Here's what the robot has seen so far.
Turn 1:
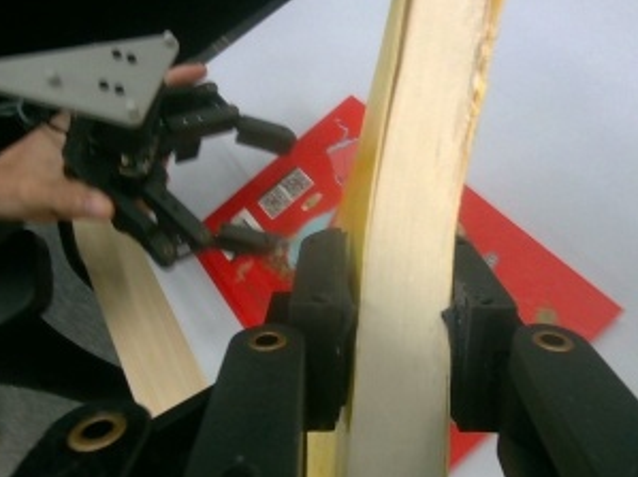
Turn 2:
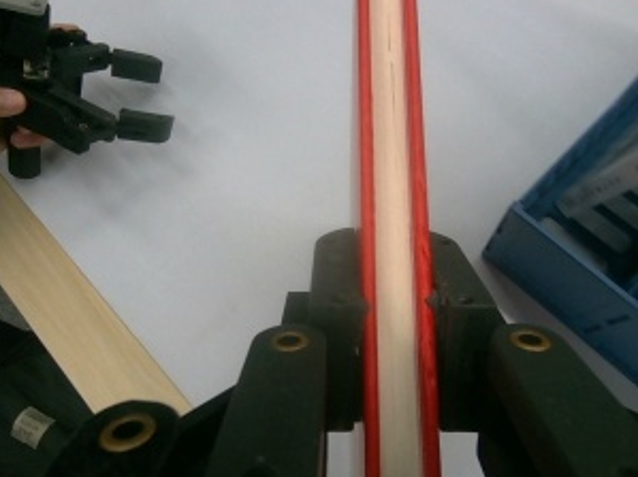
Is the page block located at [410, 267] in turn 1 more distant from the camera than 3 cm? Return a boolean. true
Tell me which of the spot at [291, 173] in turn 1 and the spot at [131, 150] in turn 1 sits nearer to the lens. Closer: the spot at [131, 150] in turn 1
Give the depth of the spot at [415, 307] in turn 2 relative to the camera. The depth is 8.1 cm.
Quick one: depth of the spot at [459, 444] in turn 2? Close to 30.3 cm.
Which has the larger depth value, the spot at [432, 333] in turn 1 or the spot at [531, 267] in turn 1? The spot at [531, 267] in turn 1, by depth.
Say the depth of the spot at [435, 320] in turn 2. Estimated at 7.9 cm.
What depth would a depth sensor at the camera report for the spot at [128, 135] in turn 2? I'd say 35.3 cm.
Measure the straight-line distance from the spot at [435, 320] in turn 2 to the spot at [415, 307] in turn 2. I get 0.4 cm.
